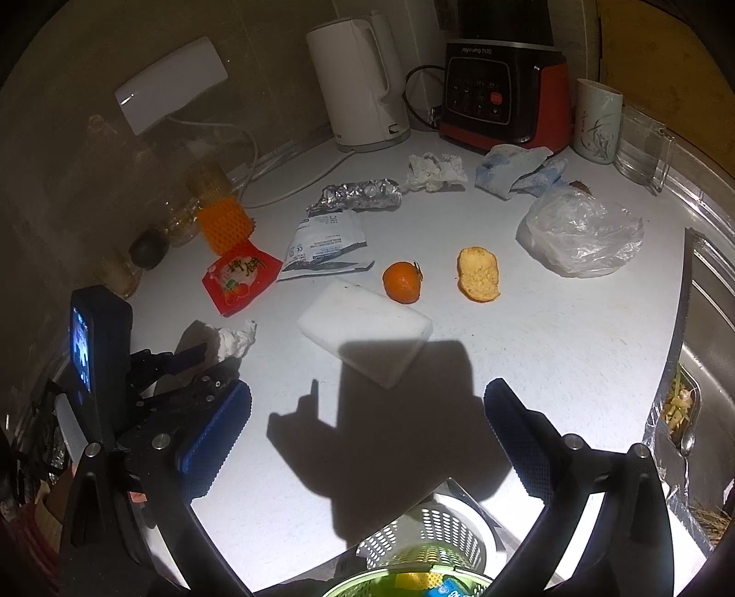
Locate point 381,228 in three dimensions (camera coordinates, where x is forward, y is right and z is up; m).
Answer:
(0.316, 0.016, 0.085)

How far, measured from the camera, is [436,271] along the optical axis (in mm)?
260

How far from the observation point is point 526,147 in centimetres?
30.9

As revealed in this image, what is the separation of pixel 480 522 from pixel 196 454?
0.17m

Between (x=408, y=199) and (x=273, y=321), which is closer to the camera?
(x=273, y=321)

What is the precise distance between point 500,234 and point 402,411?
8.00 inches

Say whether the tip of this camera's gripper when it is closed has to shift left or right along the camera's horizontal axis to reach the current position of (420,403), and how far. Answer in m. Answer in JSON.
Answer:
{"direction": "right", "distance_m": 0.038}

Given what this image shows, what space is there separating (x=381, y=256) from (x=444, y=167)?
0.14 metres

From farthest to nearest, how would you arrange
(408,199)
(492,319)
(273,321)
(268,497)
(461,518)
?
(408,199) → (273,321) → (492,319) → (268,497) → (461,518)

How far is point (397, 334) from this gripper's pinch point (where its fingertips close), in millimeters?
84

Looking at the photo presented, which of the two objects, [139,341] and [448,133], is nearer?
[139,341]

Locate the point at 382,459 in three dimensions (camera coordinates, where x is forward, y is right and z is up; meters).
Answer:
(0.175, 0.011, -0.108)

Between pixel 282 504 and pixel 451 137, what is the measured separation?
20.79 inches

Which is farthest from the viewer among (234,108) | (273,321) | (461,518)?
(234,108)

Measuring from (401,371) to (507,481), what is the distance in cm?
11.3

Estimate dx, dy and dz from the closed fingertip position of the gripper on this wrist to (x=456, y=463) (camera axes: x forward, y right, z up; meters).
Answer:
(0.032, 0.059, -0.071)

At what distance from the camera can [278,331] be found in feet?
0.86

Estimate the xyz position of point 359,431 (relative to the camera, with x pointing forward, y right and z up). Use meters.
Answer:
(0.191, -0.005, -0.093)

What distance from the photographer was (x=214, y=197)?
1.419 ft

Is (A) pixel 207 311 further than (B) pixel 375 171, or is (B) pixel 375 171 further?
(B) pixel 375 171

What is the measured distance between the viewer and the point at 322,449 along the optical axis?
0.616 ft

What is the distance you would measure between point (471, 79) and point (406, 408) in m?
0.43

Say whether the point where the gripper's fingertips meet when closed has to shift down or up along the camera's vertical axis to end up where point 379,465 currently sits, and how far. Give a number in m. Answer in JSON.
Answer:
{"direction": "down", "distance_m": 0.076}

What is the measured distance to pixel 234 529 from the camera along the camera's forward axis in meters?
0.15

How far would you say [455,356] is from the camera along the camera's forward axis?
0.21 meters

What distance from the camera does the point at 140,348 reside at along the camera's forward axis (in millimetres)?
305

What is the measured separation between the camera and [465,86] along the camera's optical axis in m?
0.31
